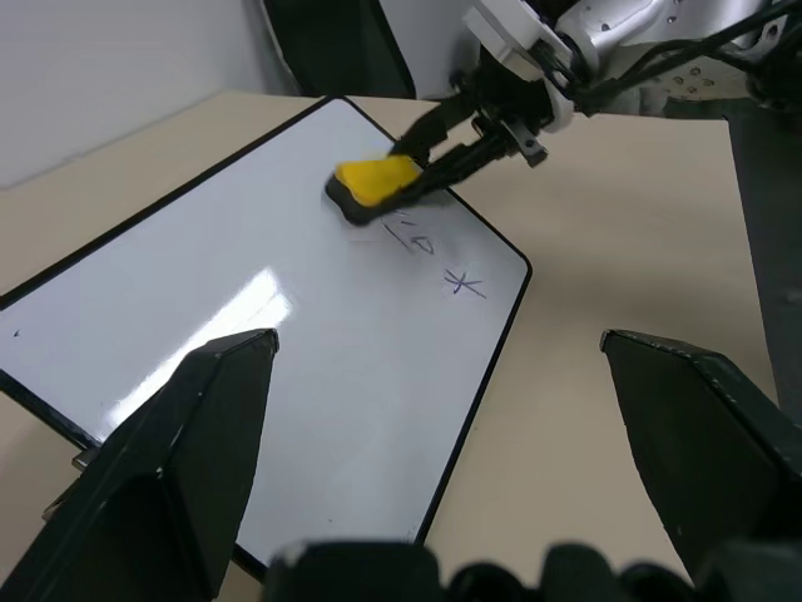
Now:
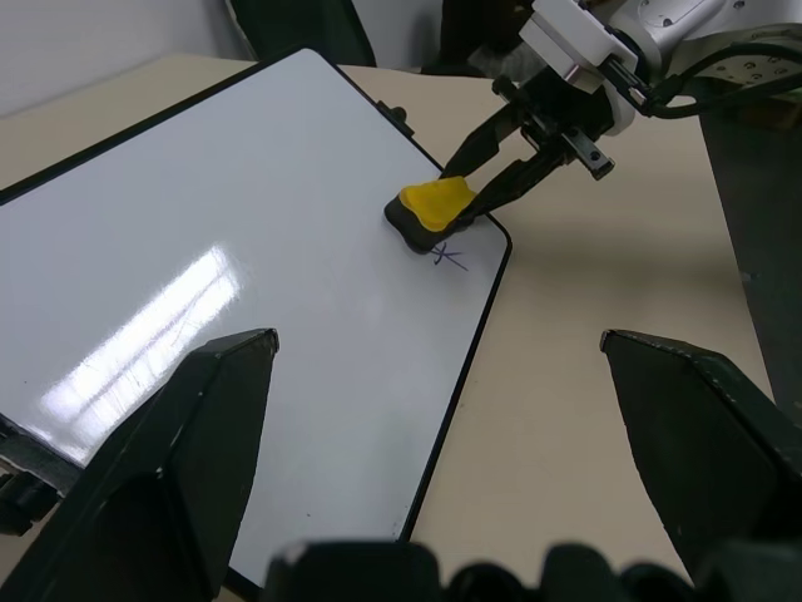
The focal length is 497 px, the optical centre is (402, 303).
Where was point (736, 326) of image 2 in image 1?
[754, 345]
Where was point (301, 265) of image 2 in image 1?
[331, 291]
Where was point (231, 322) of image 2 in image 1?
hidden
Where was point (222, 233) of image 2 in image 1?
[262, 265]
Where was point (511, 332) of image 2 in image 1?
[530, 351]
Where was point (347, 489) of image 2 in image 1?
[369, 491]
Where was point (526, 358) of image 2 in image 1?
[543, 375]
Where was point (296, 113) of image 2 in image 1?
[329, 154]
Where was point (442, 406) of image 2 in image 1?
[460, 420]
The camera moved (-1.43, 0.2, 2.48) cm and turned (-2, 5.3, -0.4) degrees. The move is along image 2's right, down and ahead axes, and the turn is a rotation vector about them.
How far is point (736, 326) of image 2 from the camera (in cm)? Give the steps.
In image 1: (754, 345)
Lens distortion: small
Corrected for the turn = (754, 345) rotated by (2, -5.3, 0.4) degrees = (688, 328)
Disparity in x = 688 − 736 = -48 px
Pixels from centre = 688 − 402 = 286 px
Depth = (focal length × move right − pixels from centre × move ahead) ÷ disparity = (497 × (-1.43) − 286 × 2.48) ÷ (-48) = (-710.71 − 709.28) ÷ (-48) = -1419.99 ÷ (-48) = 29.6 cm
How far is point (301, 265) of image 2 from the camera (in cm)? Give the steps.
In image 1: (331, 291)
Lens distortion: small
Corrected for the turn = (331, 291) rotated by (2, -5.3, 0.4) degrees = (283, 273)
Disparity in x = 283 − 301 = -18 px
Pixels from centre = 283 − 402 = -119 px
Depth = (focal length × move right − pixels from centre × move ahead) ÷ disparity = (497 × (-1.43) − (-119) × 2.48) ÷ (-18) = (-710.71 − (-295.12)) ÷ (-18) = -415.59 ÷ (-18) = 23.1 cm
